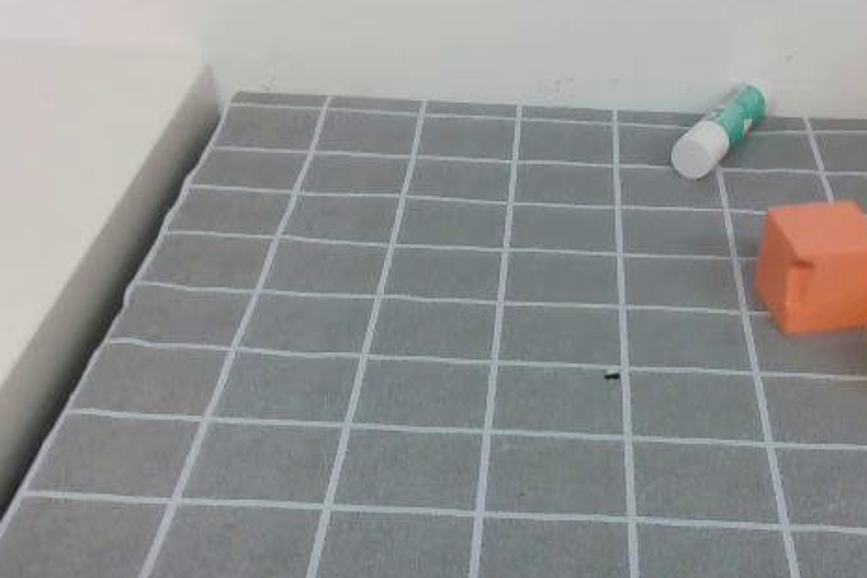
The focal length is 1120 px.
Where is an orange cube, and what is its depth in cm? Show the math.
Location: (821, 256)
Edges: (822, 204), (822, 330)
Size in the image = 330 − 204 = 126 px
Physical size ≈ 5.3 cm
Depth = focal length × physical size ÷ size in the image = 1120 × 5.3 ÷ 126 = 47.1 cm
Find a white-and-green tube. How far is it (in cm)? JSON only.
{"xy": [705, 144], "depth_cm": 56.9}
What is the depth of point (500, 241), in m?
0.523
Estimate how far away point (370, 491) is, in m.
0.390
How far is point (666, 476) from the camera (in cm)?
39.7
